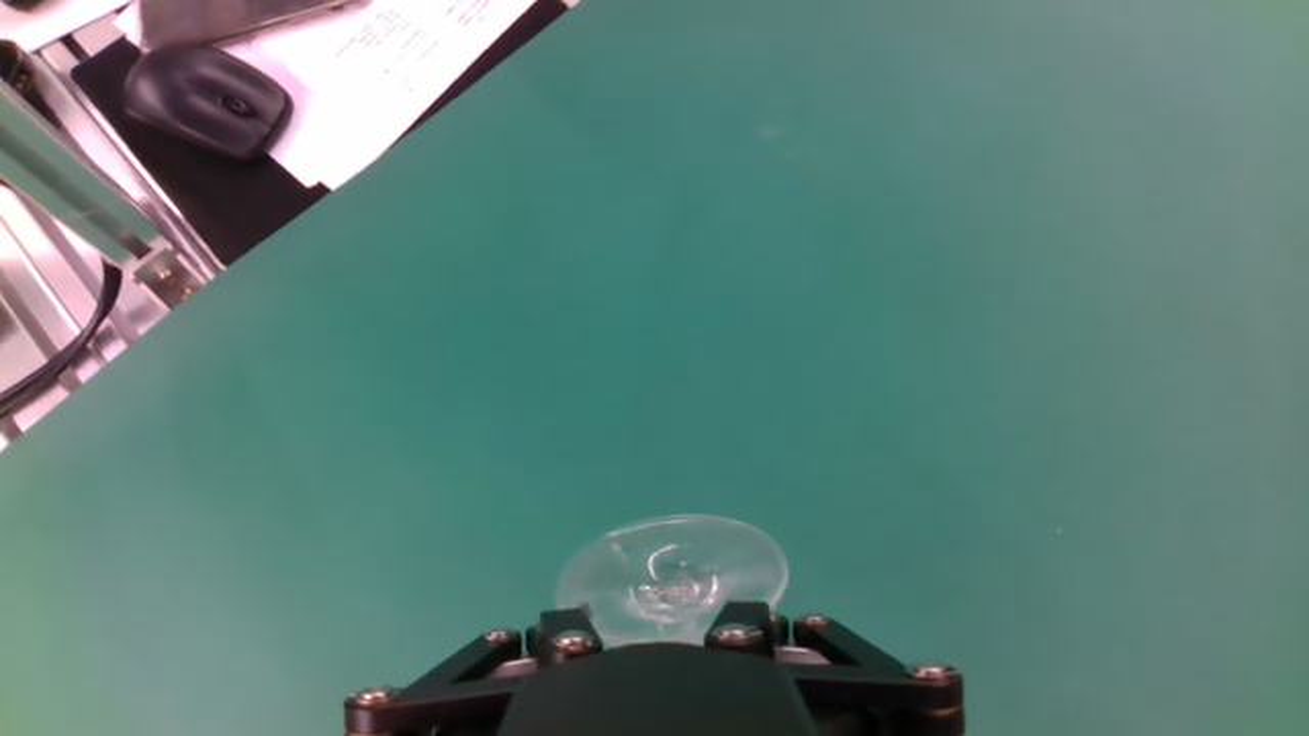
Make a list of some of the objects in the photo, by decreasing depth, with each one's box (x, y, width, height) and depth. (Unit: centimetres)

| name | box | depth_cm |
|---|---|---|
| white printed paper | [225, 0, 311, 188] | 58.1 |
| black mouse pad | [72, 0, 495, 266] | 55.3 |
| black computer mouse | [125, 45, 167, 114] | 55.3 |

